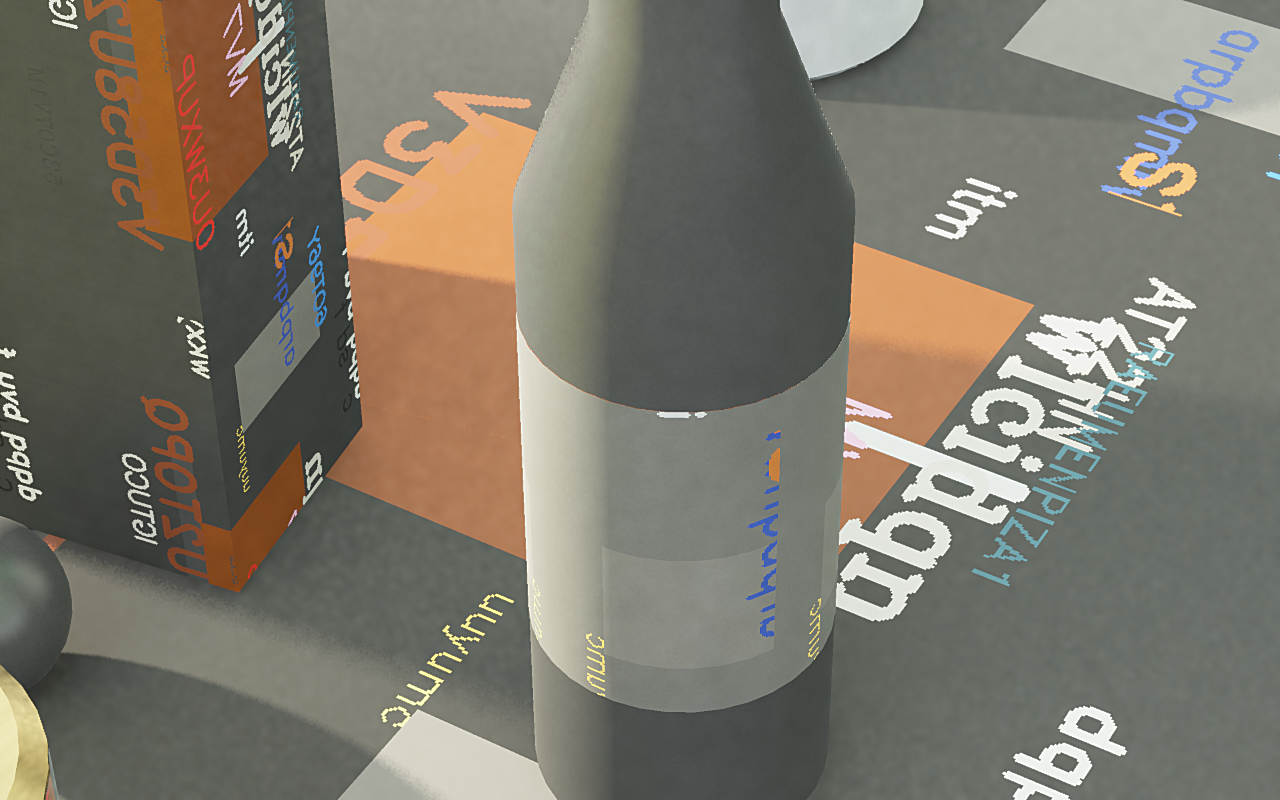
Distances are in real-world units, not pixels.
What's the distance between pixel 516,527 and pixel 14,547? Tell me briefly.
~114 millimetres
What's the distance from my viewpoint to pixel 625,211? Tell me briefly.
Around 497 millimetres.
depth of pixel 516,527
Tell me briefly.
It's roughly 662 millimetres from the lens.
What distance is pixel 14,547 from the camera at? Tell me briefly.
Roughly 605 millimetres.
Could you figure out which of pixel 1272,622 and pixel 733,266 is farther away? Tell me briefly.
Pixel 1272,622 is the more distant one.
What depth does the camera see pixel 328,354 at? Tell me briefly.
Close to 659 millimetres.
